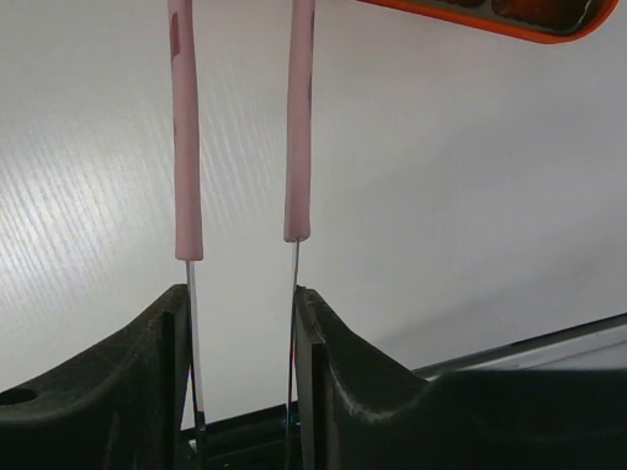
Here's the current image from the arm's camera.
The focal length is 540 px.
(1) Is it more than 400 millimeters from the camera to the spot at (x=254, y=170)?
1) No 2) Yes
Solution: 1
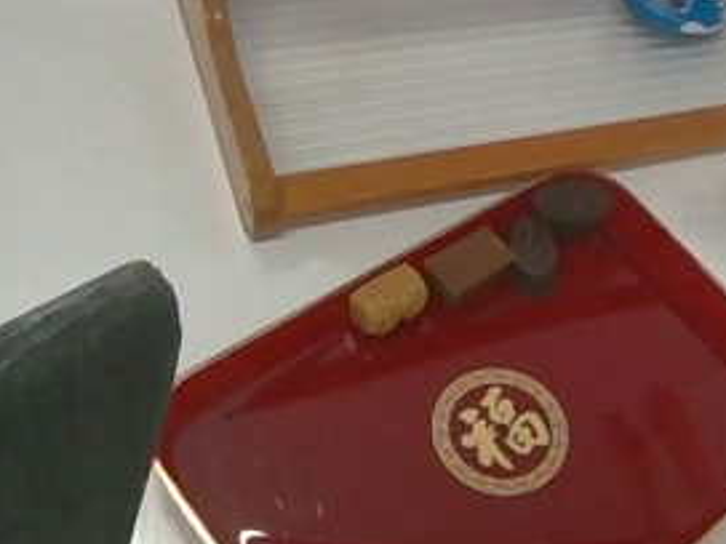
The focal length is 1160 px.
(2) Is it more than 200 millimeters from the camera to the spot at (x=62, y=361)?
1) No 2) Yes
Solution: 1
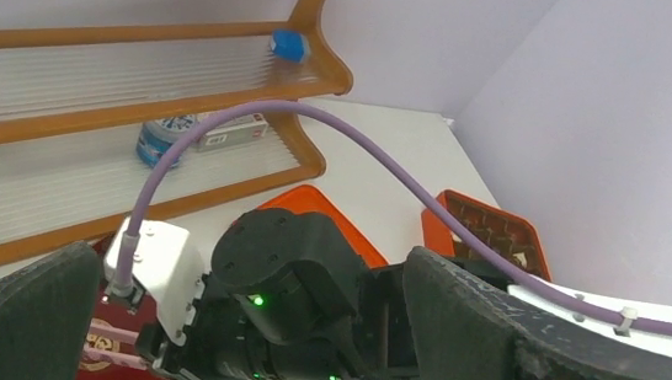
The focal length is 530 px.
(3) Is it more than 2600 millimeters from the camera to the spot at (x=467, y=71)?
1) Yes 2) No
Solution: 2
